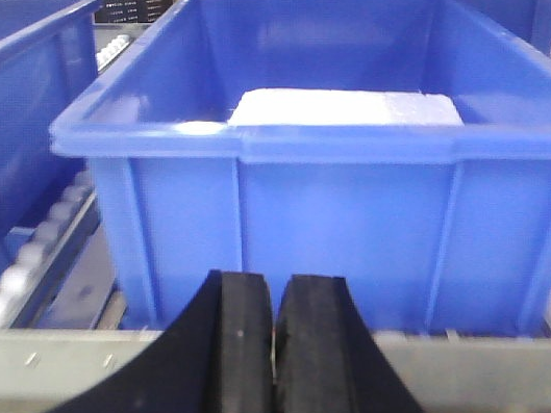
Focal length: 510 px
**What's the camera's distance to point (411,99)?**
Somewhere near 602 mm.

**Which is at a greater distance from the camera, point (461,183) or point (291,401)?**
It would be point (461,183).

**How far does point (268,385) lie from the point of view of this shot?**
The depth is 87 mm.

